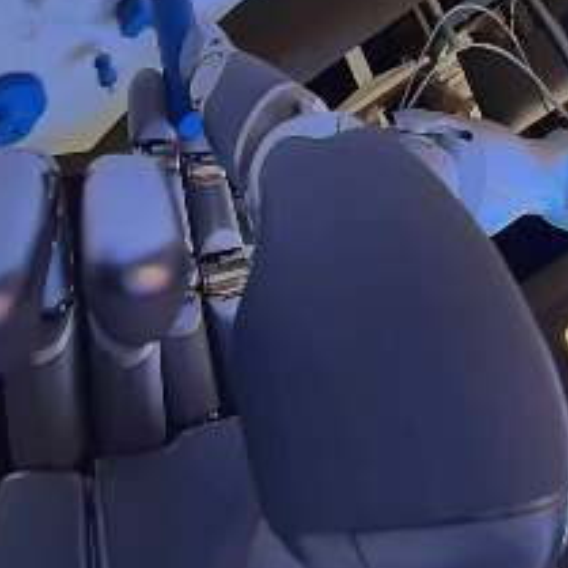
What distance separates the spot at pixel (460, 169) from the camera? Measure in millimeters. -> 339 millimeters
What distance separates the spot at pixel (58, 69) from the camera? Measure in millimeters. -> 209 millimeters
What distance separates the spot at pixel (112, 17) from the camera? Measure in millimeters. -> 196 millimeters
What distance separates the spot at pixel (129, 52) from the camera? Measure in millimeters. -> 243 millimeters
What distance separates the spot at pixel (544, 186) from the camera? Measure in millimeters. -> 375 millimeters
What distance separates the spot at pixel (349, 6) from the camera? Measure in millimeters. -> 425 millimeters
